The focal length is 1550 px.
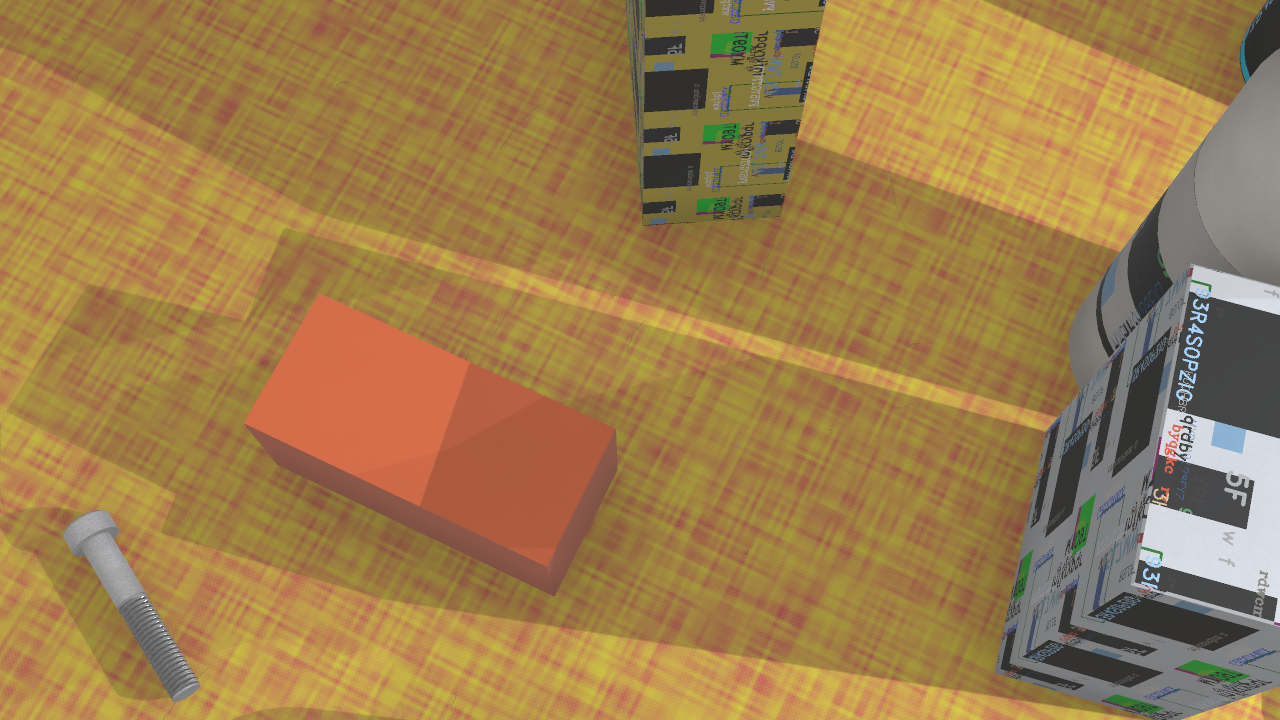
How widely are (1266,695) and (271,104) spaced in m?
0.468

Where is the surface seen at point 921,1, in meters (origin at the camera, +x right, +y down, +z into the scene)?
(0.124, -0.158, 0.683)

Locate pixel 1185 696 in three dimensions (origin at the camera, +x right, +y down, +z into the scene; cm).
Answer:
(18.7, 11.5, 53.0)

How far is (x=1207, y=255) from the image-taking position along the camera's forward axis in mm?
487

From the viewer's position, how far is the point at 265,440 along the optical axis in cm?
57.2

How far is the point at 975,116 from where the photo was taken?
0.664 m

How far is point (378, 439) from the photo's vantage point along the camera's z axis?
0.557 m

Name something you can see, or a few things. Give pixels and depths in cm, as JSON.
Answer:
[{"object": "bolt", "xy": [131, 600], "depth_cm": 58.0}]

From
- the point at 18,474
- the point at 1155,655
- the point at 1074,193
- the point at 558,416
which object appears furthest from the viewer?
the point at 1074,193

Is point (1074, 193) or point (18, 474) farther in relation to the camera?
point (1074, 193)

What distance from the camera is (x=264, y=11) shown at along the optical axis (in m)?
0.681

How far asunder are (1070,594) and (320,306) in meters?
0.285

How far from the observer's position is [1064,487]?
21.64 inches

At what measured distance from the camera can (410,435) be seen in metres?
0.558

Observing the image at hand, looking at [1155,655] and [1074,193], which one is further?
[1074,193]

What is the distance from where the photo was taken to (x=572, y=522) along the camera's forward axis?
55.6 cm

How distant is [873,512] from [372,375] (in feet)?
0.660

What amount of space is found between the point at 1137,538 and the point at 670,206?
262 mm
